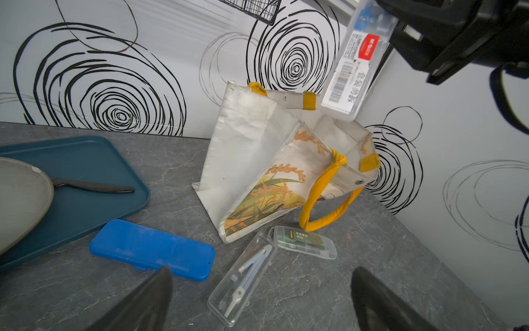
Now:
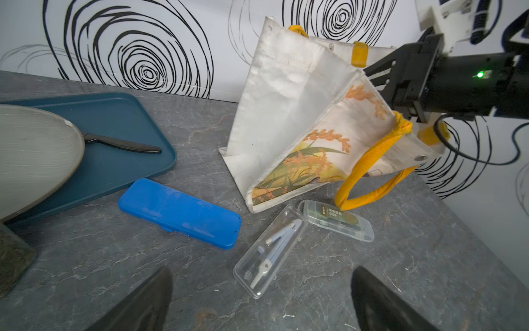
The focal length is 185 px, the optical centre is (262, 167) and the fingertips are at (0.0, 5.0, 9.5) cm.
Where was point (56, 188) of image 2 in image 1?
[21, 237]
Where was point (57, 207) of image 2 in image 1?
[20, 258]
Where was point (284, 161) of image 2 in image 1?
[251, 192]
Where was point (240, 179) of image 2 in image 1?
[213, 212]
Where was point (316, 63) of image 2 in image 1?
[271, 112]
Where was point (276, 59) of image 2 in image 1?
[239, 111]
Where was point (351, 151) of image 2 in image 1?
[306, 179]
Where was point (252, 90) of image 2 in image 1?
[220, 134]
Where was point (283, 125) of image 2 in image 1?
[249, 161]
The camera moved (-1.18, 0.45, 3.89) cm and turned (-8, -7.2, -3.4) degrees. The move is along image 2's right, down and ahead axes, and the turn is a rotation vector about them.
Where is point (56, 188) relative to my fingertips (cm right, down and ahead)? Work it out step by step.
Match in image 1: (21, 237)
Lens distortion: small
With the camera's turn undone = (21, 237) rotated by (8, 7.2, 3.4) degrees = (79, 190)
Parallax in x = 79 − 56 = 23 px
Pixels from centre = 79 − 262 = -183 px
Depth = (focal length × move right − pixels from centre × move ahead) ÷ parallax = (185 × (-1.18) − (-183) × 3.89) ÷ 23 = (-218.3 − (-711.87)) ÷ 23 = 493.57 ÷ 23 = 21.5 cm
Right of the camera ≈ -24.1 cm
Down from the camera ≈ 2.3 cm
Offset = (right, down, depth) − fingertips = (-24.1, 2.3, 21.5) − (0.0, 5.0, 9.5) = (-24.1, -2.7, 12.0) cm
Between the fingers? no
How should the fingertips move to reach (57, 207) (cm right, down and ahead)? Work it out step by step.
Match in image 1: (20, 258)
Lens distortion: small
With the camera's turn undone = (20, 258) rotated by (8, 7.2, 3.4) degrees = (80, 207)
Parallax in x = 80 − 57 = 23 px
Pixels from centre = 80 − 262 = -182 px
Depth = (focal length × move right − pixels from centre × move ahead) ÷ parallax = (185 × (-1.18) − (-182) × 3.89) ÷ 23 = (-218.3 − (-707.98)) ÷ 23 = 489.68 ÷ 23 = 21.3 cm
Right of the camera ≈ -23.7 cm
Down from the camera ≈ 4.4 cm
Offset = (right, down, depth) − fingertips = (-23.7, 4.4, 21.3) − (0.0, 5.0, 9.5) = (-23.7, -0.6, 11.8) cm
Between the fingers? no
